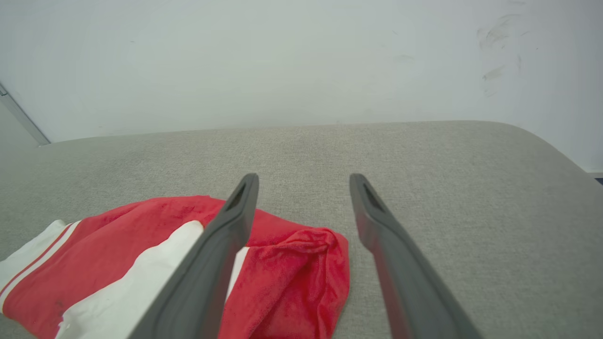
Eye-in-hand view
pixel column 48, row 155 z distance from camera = 18.2in
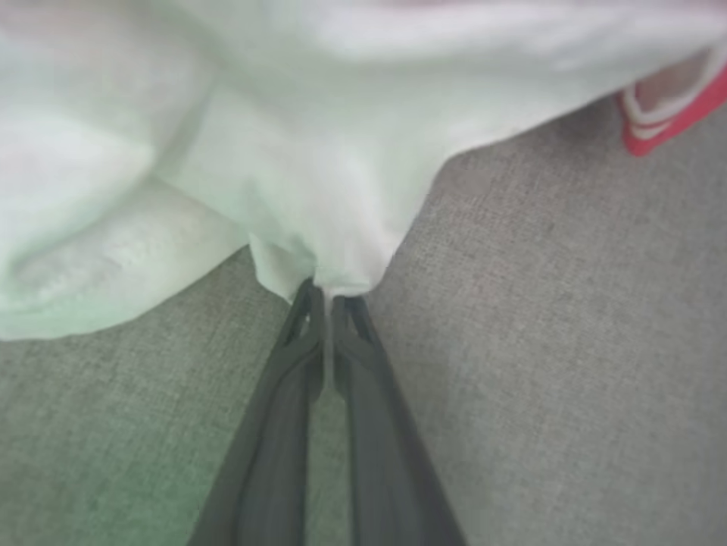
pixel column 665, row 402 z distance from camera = 4.3in
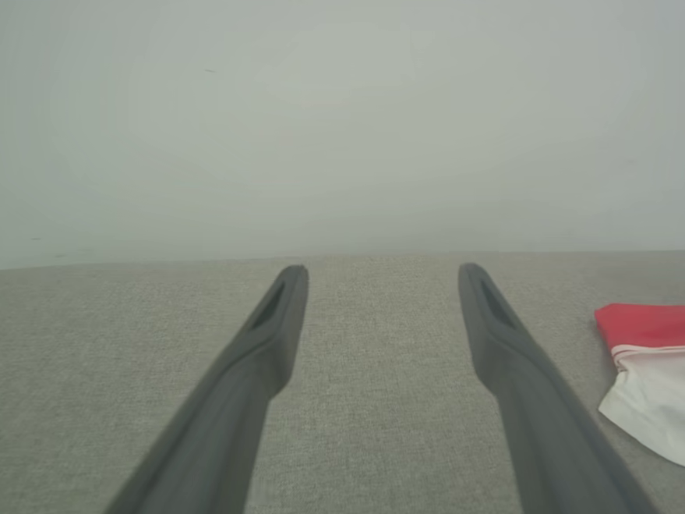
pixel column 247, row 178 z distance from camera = 21.9in
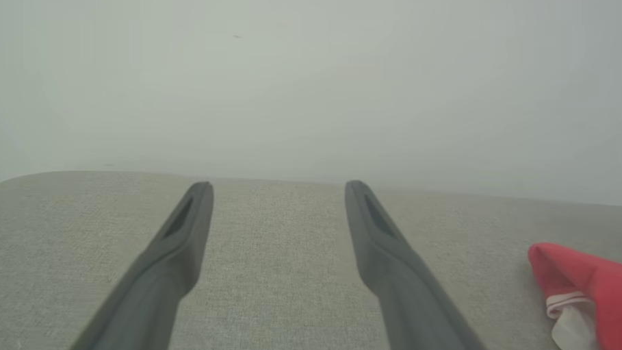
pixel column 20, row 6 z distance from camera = 19.3in
